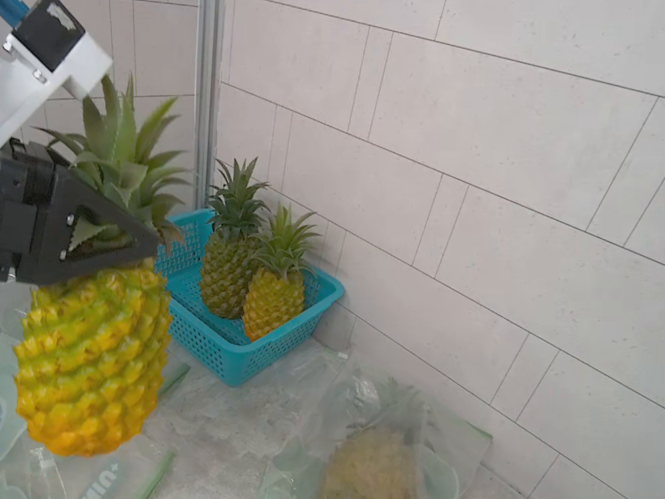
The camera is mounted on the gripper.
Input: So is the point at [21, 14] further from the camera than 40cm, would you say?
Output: no
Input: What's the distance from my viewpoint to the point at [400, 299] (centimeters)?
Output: 67.9cm
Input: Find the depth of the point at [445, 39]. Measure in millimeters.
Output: 555mm
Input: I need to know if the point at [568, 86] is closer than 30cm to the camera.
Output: no
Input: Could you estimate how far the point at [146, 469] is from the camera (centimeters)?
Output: 50.0cm
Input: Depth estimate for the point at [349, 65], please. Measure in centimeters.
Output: 63.6cm
